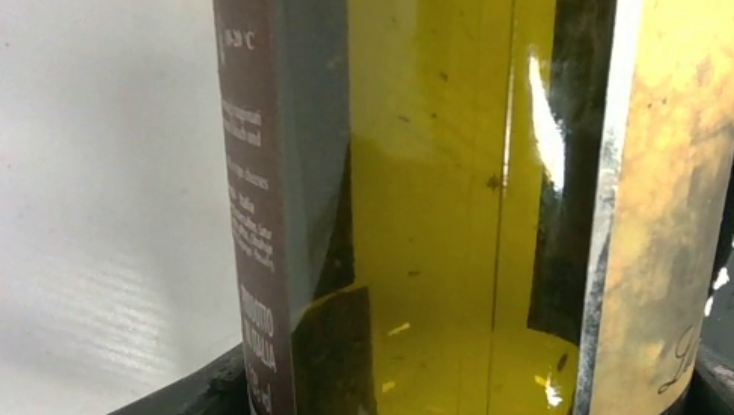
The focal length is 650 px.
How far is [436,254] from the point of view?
0.238 feet

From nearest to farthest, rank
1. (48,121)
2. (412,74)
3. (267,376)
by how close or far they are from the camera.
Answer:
(412,74) < (267,376) < (48,121)

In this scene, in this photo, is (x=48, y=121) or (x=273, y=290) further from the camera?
(x=48, y=121)

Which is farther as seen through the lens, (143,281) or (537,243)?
(143,281)

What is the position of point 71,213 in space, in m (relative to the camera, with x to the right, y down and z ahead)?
(-0.080, 0.002, 0.195)

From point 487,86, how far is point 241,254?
1.65 inches

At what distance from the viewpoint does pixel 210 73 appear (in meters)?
0.20

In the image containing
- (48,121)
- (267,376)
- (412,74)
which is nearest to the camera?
(412,74)

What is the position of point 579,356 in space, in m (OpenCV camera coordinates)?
(0.025, 0.018, 0.074)

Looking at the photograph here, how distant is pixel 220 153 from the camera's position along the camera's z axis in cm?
20.1

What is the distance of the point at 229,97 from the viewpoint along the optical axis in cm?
8.4

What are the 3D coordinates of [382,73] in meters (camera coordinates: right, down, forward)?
(0.002, -0.014, 0.069)

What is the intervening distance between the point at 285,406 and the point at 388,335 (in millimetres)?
20

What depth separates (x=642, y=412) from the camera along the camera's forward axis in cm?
8.0

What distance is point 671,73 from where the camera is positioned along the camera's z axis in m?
0.07

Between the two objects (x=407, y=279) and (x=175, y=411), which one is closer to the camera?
(x=407, y=279)

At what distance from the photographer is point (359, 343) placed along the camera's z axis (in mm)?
77

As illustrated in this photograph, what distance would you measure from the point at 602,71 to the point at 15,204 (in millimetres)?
173

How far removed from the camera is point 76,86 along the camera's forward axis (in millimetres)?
194

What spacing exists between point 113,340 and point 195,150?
5.9cm

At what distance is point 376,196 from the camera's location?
0.07 metres

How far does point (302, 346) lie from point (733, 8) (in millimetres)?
64

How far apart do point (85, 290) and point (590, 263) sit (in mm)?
163
